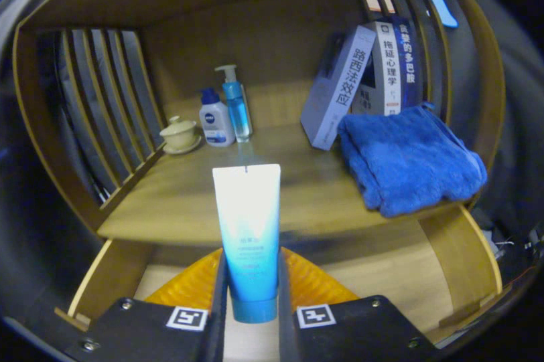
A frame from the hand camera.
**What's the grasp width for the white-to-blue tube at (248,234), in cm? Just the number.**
3.3

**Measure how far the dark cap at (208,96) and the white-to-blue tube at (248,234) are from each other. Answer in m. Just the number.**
0.344

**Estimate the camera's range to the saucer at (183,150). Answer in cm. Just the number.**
43.3

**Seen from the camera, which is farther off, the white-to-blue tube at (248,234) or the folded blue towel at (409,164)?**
folded blue towel

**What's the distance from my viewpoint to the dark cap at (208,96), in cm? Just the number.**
38.7

